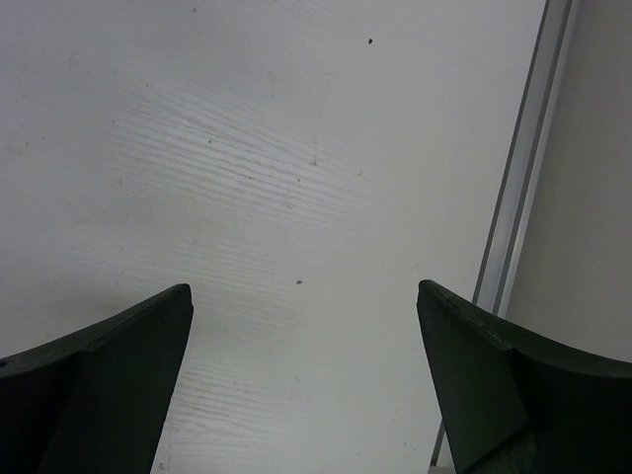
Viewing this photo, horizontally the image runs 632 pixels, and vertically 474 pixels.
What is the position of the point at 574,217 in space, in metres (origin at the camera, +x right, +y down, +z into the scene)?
(0.246, -0.021, 0.371)

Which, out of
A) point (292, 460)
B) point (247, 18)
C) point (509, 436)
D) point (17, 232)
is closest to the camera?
point (509, 436)

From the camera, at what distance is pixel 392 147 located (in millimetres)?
307

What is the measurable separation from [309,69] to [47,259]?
207mm

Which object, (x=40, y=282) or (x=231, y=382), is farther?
(x=231, y=382)

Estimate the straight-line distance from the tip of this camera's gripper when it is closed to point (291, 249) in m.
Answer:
0.131

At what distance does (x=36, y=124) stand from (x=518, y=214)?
40.2 cm

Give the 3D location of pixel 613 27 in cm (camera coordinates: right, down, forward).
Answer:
(29.8, -21.4, 39.0)

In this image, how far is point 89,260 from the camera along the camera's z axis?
0.752ft

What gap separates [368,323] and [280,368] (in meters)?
0.077

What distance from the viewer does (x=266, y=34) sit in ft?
0.863

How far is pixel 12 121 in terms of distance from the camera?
0.211 meters

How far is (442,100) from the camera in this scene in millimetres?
325

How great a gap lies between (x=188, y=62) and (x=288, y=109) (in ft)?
0.232

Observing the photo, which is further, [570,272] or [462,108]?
[570,272]

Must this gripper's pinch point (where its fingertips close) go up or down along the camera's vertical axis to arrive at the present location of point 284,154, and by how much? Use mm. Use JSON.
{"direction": "up", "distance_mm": 79}

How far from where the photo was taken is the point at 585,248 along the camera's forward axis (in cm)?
35.5

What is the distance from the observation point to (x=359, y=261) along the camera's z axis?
30.2cm

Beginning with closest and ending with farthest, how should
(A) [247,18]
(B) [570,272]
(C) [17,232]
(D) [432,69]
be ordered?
(C) [17,232]
(A) [247,18]
(D) [432,69]
(B) [570,272]

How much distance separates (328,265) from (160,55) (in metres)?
0.177

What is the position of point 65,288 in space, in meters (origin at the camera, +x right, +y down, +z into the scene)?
(-0.147, 0.029, 0.225)

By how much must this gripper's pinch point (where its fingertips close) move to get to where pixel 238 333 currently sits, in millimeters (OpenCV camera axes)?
(-49, 45, 118)

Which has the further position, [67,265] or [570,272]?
[570,272]

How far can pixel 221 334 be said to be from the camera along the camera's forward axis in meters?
0.263

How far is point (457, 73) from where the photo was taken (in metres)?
0.329

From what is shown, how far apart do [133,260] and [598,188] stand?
398 millimetres

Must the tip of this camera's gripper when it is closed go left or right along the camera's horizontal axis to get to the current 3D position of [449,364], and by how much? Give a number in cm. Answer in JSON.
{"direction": "right", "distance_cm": 4.3}
